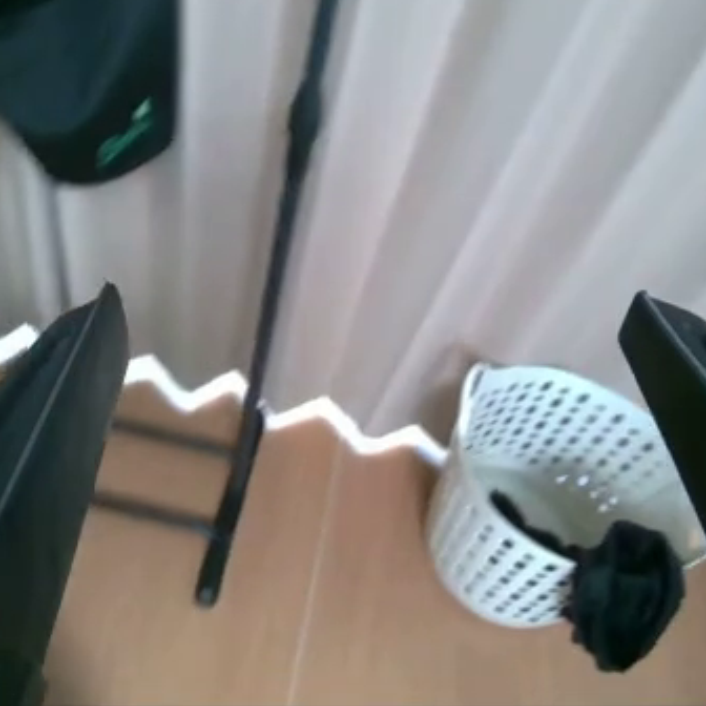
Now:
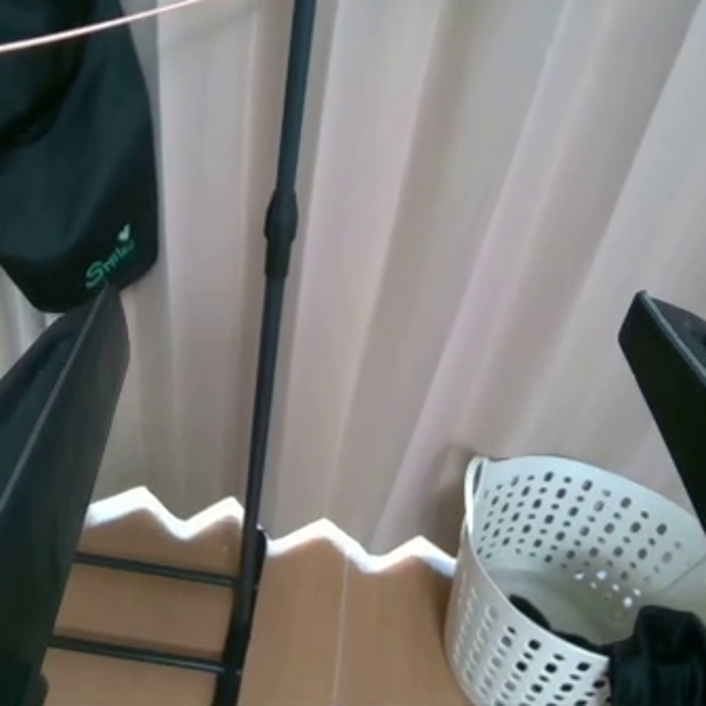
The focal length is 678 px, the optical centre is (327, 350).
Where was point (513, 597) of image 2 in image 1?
[495, 494]
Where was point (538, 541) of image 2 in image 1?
[527, 443]
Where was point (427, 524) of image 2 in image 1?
[423, 414]
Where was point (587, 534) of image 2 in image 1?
[575, 443]
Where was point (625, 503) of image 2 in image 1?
[616, 419]
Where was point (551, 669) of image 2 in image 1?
[520, 566]
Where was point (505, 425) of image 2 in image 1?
[510, 333]
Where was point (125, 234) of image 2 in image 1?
[143, 109]
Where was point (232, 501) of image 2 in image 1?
[235, 376]
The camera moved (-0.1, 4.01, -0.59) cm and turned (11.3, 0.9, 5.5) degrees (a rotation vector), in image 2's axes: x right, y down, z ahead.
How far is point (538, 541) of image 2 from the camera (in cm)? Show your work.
In image 1: (527, 443)
Lens distortion: small
Corrected for the turn = (527, 443) rotated by (-11.3, -0.9, -5.5) degrees = (539, 563)
Parallax in y = 563 - 541 = 22 px
Pixels from centre = 563 - 350 = 213 px
Depth = (focal length × move down - pixels from centre × move ahead) / parallax = (678 × 4.01 - 213 × (-0.59)) / 22 = (2718.78 - (-125.67)) / 22 = 2844.45 / 22 = 129.3 cm
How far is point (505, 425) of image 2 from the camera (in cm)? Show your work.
In image 1: (510, 333)
Lens distortion: small
Corrected for the turn = (510, 333) rotated by (-11.3, -0.9, -5.5) degrees = (505, 450)
Parallax in y = 450 - 425 = 25 px
Pixels from centre = 450 - 350 = 100 px
Depth = (focal length × move down - pixels from centre × move ahead) / parallax = (678 × 4.01 - 100 × (-0.59)) / 25 = (2718.78 - (-59)) / 25 = 2777.78 / 25 = 111.1 cm
